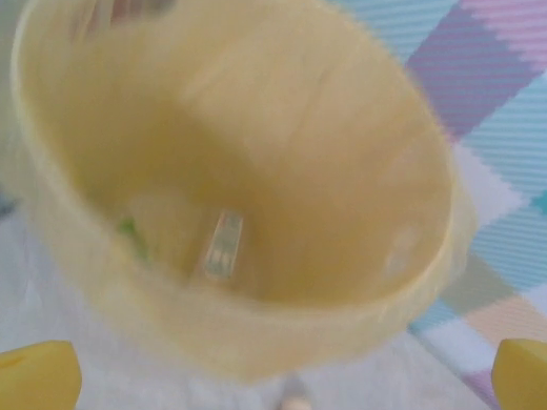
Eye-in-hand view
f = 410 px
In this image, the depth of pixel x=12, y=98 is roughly 6.8 in.
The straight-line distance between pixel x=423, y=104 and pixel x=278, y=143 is 5.2 in.
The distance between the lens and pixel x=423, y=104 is 11.6 in.
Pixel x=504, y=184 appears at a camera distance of 15.2 in.
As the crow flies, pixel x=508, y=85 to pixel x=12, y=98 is 13.8 in.
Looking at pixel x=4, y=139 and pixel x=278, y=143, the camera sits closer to pixel x=4, y=139.
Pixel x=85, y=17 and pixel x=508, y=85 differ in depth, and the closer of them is pixel x=85, y=17.
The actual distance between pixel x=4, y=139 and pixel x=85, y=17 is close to 3.7 in.
